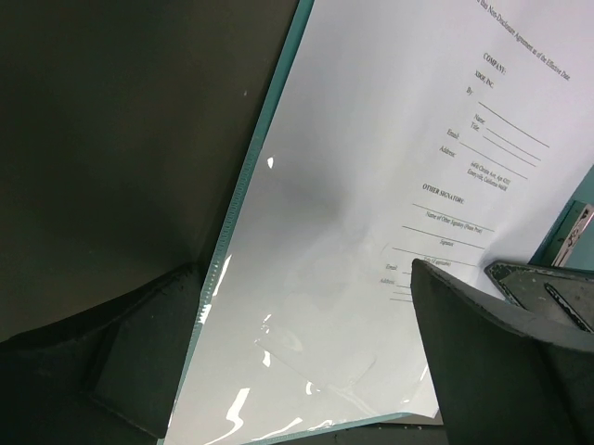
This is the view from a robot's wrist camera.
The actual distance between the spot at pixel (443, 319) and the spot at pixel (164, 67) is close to 4.8 inches.
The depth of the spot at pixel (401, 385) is 10.4 inches.
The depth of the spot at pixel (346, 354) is 8.7 inches.
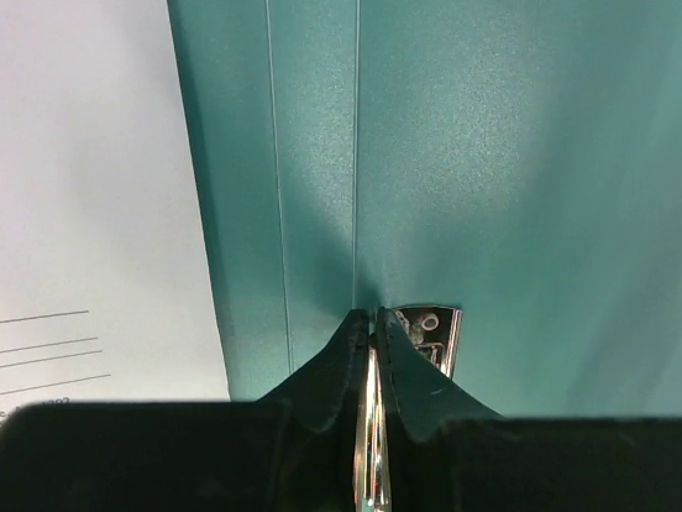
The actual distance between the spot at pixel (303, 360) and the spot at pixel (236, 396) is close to 0.9 inches.
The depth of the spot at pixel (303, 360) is 5.9 inches.
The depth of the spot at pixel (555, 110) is 5.0 inches.
